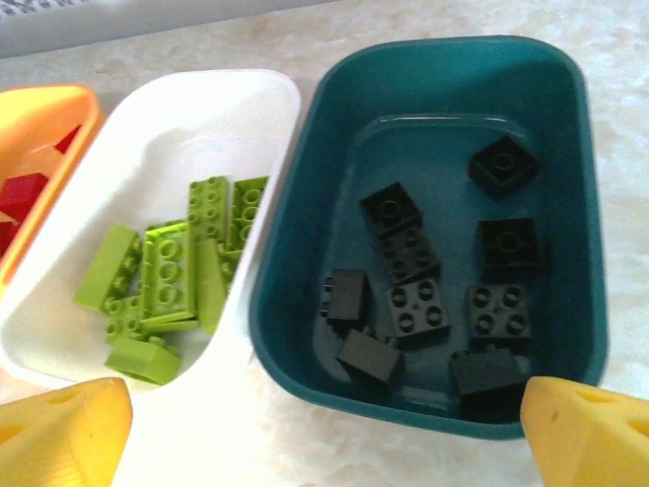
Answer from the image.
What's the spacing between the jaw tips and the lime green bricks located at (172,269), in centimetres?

19.5 centimeters

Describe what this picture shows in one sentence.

Toy building bricks are sorted by colour into separate containers on a pale mottled surface, with yellow gripper fingers at the bottom corners.

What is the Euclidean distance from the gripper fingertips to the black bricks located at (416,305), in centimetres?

15.0 centimeters

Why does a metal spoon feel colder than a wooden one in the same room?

Metal conducts heat away from your hand faster than wood does.

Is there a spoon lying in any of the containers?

No, there is no spoon in any of them.

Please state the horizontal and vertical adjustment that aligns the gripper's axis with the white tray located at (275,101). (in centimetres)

Left: 3.8 centimeters / up: 4.0 centimeters

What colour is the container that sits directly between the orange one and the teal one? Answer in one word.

White

